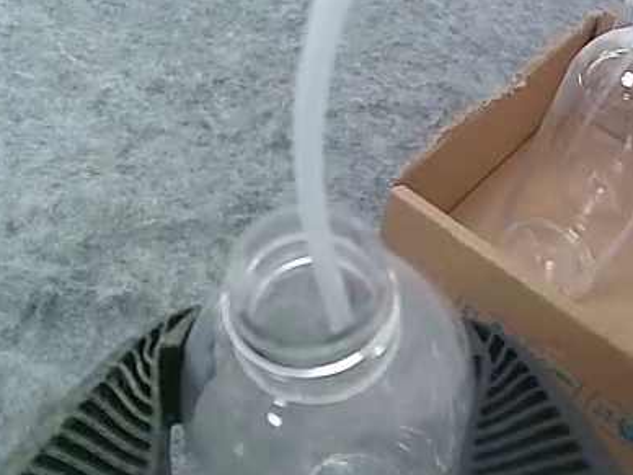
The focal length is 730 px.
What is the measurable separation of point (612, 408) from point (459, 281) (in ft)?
0.177

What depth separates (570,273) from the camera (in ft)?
0.903

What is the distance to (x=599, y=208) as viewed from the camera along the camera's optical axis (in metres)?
0.255

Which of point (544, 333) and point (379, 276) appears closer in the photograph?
point (379, 276)

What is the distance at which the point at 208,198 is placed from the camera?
0.279 meters

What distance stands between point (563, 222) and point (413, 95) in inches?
3.82

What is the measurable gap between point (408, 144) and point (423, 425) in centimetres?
21.0

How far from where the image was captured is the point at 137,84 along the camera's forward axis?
31.7 centimetres

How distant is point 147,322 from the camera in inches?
9.48

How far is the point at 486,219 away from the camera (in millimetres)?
290

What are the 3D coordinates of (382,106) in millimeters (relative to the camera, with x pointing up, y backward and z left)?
(59, -328, -30)

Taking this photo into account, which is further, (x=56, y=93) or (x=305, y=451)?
(x=56, y=93)

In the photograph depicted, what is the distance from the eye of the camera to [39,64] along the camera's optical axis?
1.039 feet

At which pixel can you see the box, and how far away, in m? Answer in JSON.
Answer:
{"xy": [566, 343], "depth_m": 0.205}

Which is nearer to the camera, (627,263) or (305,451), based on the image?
(305,451)

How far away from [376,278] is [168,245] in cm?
15.6

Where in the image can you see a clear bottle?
(318, 413)

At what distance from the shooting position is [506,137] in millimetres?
295

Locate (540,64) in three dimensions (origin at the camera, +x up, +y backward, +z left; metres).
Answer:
(0.067, -0.280, -0.087)
